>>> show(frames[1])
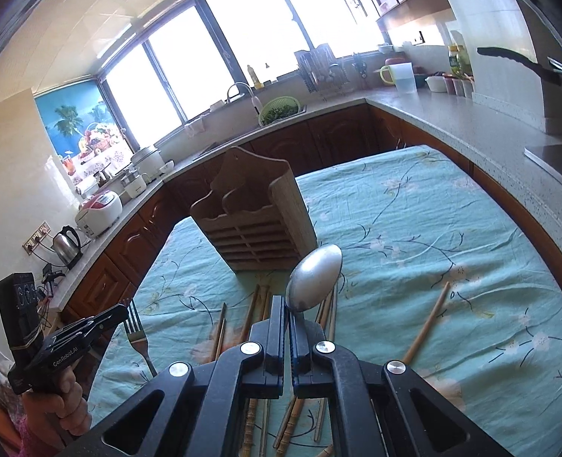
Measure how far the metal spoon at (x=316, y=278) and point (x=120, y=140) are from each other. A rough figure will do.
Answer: approximately 2371 mm
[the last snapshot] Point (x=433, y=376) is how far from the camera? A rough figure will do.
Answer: approximately 134 mm
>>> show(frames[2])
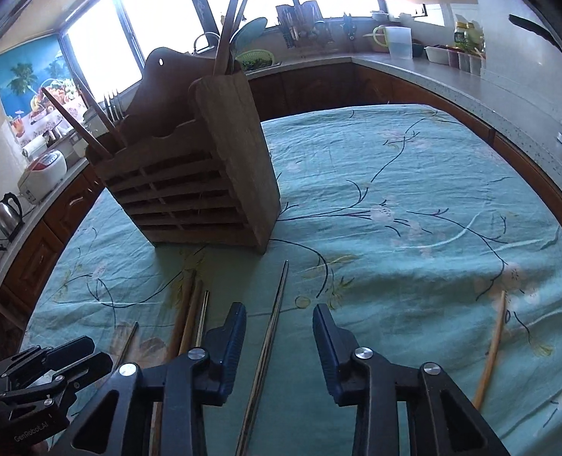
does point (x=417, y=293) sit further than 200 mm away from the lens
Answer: no
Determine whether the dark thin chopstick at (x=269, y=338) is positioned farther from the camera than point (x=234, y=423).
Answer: yes
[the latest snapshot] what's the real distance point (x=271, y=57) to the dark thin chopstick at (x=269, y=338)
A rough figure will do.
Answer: approximately 1366 mm
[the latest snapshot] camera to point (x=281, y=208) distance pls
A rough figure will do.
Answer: approximately 212 mm
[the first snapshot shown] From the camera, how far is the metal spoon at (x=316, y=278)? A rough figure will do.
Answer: approximately 96 mm
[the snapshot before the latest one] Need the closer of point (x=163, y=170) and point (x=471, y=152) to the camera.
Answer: point (x=471, y=152)
